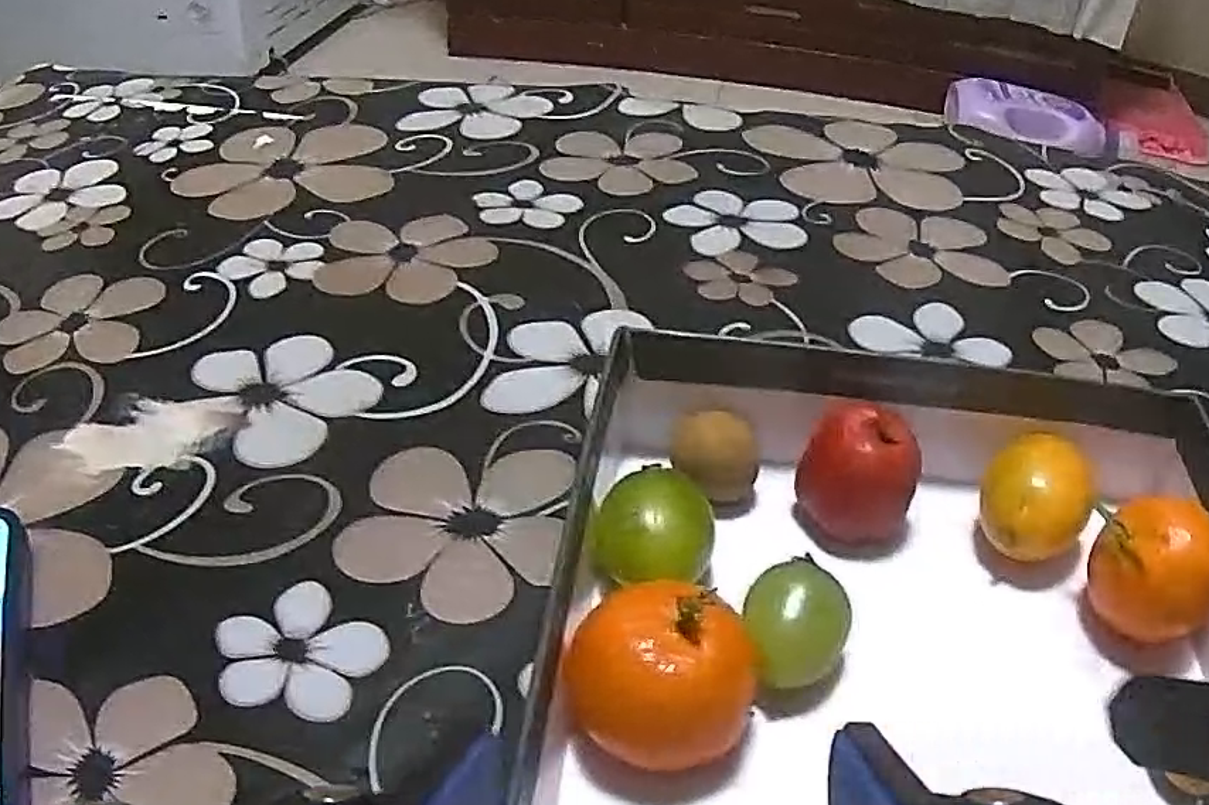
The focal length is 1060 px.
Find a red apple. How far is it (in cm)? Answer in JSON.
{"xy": [860, 470], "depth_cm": 27.4}
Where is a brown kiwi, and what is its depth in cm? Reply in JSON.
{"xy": [715, 453], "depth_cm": 29.0}
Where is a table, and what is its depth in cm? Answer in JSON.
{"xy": [329, 348], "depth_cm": 34.9}
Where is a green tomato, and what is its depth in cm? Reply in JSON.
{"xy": [654, 525], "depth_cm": 25.6}
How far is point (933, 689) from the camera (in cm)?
25.6
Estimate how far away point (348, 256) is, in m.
0.394
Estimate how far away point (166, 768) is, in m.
0.226
